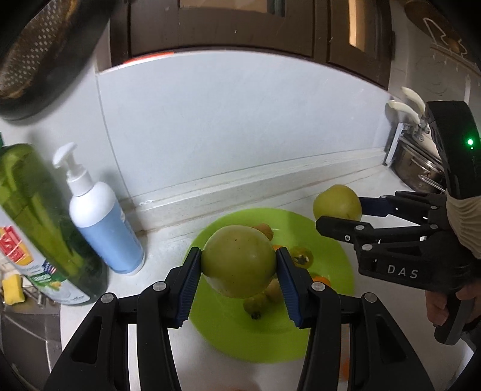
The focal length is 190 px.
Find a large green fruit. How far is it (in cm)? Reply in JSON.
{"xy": [237, 262], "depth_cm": 9.4}
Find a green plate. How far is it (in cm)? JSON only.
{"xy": [271, 338], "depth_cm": 15.4}
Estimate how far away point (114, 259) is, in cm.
17.9
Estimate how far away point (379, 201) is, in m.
0.142
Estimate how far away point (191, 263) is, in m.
0.092
